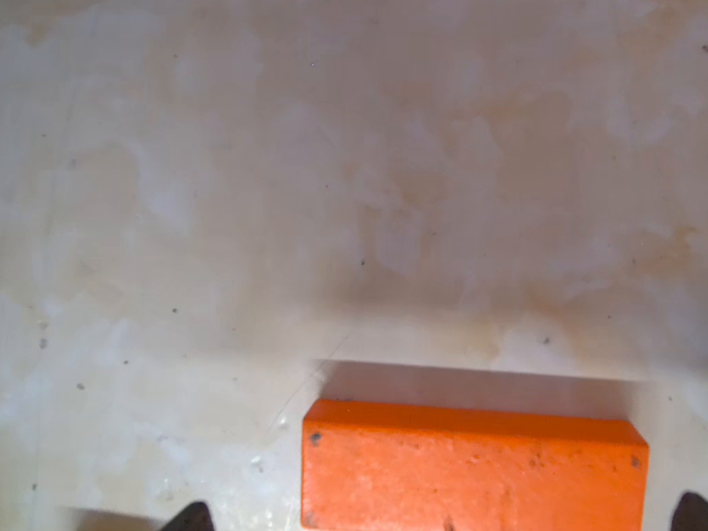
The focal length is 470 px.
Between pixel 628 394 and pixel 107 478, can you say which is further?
pixel 107 478

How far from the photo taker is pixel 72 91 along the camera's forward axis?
145mm

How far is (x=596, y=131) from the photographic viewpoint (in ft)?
0.386

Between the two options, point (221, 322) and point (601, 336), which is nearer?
point (601, 336)

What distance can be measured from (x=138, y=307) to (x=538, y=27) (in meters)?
0.134

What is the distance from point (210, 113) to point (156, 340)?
63 millimetres

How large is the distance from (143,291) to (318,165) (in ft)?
0.202

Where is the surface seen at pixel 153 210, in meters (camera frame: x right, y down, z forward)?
(-0.055, -0.015, 0.144)

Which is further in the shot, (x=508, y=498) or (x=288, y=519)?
(x=288, y=519)

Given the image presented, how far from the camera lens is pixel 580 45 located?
117 millimetres

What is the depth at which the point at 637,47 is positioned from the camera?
114 mm

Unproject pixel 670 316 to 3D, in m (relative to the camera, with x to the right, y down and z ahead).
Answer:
(0.089, 0.013, 0.118)

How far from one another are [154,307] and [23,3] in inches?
3.33

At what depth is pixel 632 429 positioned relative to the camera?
0.118 metres

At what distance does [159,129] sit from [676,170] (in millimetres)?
143

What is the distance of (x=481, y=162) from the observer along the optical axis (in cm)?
12.4

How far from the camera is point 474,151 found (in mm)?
125

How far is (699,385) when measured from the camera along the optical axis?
0.117 m

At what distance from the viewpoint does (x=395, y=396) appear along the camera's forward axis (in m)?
0.135

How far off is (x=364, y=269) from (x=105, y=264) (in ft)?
0.246

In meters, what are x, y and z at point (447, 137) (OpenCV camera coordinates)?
(0.026, -0.033, 0.126)
